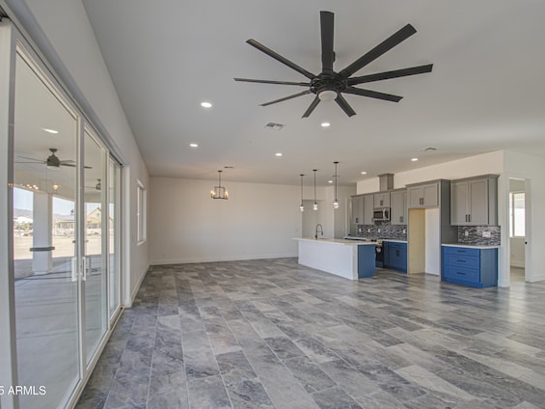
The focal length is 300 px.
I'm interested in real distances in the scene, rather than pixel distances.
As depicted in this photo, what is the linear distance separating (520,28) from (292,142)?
12.1 feet

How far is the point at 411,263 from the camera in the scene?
772 centimetres

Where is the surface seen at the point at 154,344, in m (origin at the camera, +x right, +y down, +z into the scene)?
(-1.31, 1.57, 3.40)

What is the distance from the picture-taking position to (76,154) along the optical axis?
248 centimetres

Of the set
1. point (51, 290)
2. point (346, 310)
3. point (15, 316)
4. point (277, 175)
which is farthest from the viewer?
point (277, 175)

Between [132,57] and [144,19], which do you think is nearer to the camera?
[144,19]

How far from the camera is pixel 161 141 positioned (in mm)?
5607

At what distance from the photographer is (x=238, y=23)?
2271mm

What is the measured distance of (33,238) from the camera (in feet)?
5.86

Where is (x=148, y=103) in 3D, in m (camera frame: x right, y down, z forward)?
(-1.57, -1.28, 3.86)

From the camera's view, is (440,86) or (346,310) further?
(346,310)

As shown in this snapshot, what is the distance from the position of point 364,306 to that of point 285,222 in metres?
6.71

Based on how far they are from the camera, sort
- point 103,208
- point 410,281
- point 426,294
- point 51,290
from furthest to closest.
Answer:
point 410,281 > point 426,294 > point 103,208 > point 51,290

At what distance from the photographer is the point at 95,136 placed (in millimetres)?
3078

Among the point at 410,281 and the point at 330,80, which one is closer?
the point at 330,80

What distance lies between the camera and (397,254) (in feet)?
26.8

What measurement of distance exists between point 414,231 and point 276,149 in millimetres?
4476

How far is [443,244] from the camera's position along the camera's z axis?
264 inches

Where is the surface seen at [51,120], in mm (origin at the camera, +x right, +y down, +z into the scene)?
(-1457, -559, 2046)

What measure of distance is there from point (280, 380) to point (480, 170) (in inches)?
249

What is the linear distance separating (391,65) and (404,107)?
118cm

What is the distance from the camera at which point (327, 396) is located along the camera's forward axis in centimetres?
232

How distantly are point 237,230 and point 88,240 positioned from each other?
25.6 ft
